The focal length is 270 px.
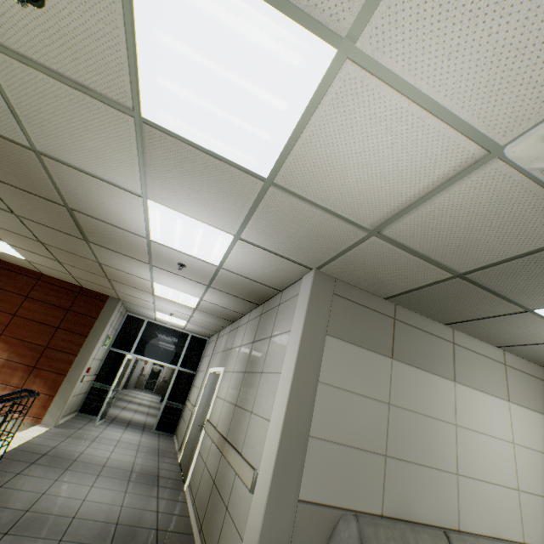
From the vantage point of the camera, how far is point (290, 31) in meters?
1.23

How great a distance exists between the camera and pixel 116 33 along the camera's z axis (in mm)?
1431

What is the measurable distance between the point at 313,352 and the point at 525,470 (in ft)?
10.7

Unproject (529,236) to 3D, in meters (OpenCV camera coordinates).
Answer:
(1.84, -0.25, 1.95)

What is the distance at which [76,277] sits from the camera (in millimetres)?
6742

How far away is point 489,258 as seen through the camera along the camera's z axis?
2.27 metres

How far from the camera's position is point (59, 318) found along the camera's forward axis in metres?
7.14

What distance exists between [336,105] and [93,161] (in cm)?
219

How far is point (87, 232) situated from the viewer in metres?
3.96

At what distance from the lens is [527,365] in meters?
4.08

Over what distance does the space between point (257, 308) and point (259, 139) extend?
374 cm

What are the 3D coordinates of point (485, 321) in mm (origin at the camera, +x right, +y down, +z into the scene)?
(2591, 603, 3297)

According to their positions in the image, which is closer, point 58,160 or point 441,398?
point 58,160

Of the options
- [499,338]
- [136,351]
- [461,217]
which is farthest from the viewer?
[136,351]

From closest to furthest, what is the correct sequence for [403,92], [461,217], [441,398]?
[403,92] < [461,217] < [441,398]

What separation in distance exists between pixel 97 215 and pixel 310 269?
2.73m

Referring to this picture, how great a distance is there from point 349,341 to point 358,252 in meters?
1.06

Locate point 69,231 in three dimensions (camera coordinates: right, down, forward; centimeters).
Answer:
(-307, -61, 411)

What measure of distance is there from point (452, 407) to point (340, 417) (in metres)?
1.62

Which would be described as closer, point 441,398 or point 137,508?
point 441,398

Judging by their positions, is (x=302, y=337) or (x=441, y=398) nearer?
(x=302, y=337)

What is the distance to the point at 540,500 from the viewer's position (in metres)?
3.36

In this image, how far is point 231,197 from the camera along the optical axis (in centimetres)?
240
